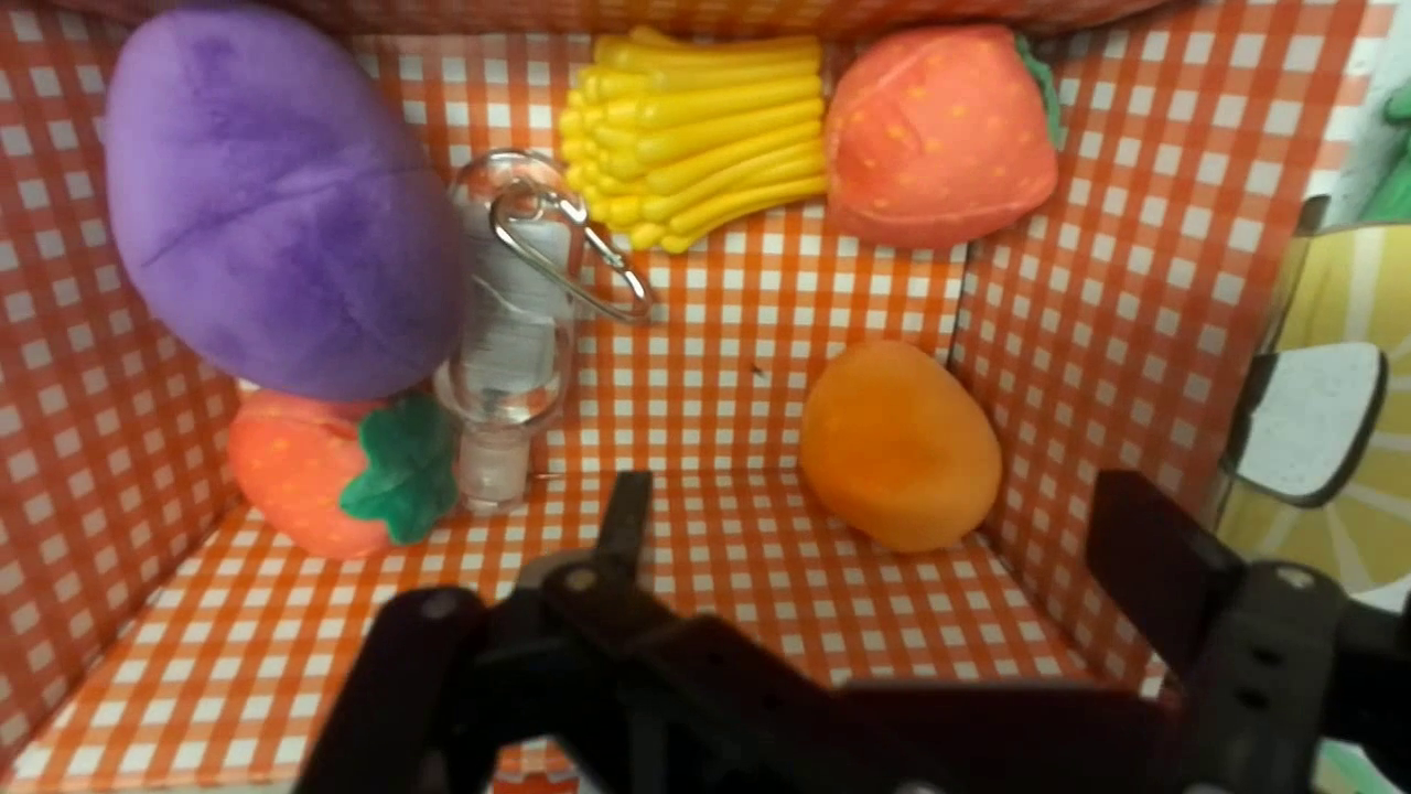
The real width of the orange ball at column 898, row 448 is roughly 5.9 centimeters.
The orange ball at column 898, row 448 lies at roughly 21.6 centimeters from the camera.
